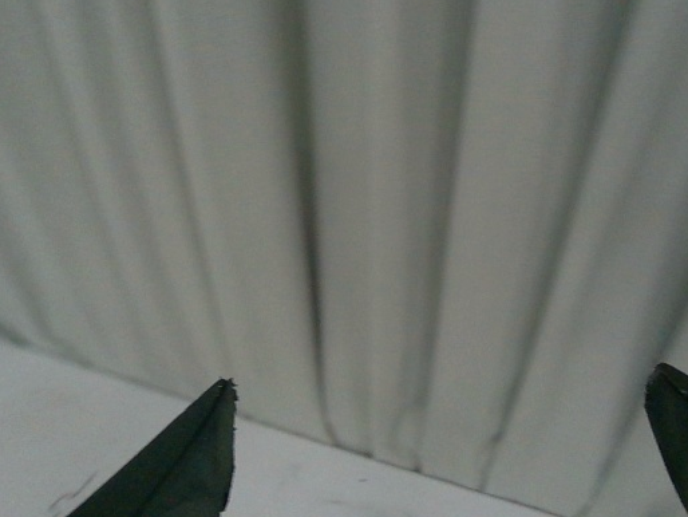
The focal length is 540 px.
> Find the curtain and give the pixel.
x=375, y=177
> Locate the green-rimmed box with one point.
not in this picture
